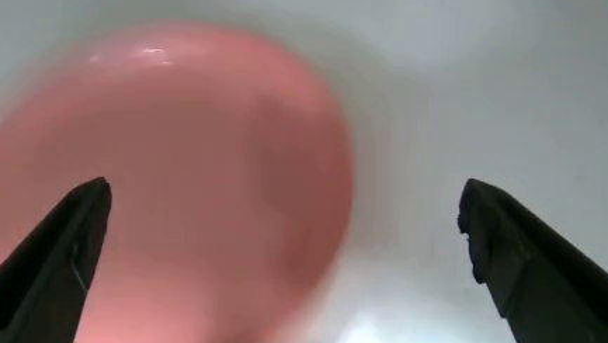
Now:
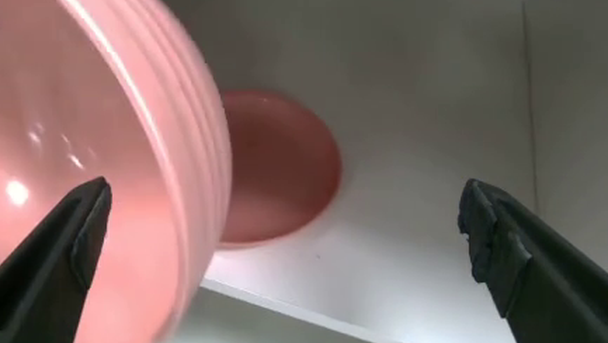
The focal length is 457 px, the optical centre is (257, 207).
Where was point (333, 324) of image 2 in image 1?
out of view
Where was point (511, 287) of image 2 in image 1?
on the gripper
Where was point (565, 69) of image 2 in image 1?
out of view
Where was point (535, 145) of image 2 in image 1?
out of view
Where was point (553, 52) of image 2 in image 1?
out of view
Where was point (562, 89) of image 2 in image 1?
out of view
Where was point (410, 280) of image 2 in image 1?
out of view
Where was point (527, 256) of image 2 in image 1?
on the gripper
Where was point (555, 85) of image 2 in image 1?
out of view
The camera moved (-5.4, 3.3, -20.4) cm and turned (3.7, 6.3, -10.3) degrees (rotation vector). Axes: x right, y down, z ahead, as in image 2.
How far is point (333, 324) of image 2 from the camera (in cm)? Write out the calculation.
Match in image 1: out of view, so can't triangulate
Depth ≈ 29.6 cm
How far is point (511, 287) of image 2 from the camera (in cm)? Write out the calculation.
Match in image 1: it moves with the camera, so can't triangulate
Depth ≈ 9.4 cm
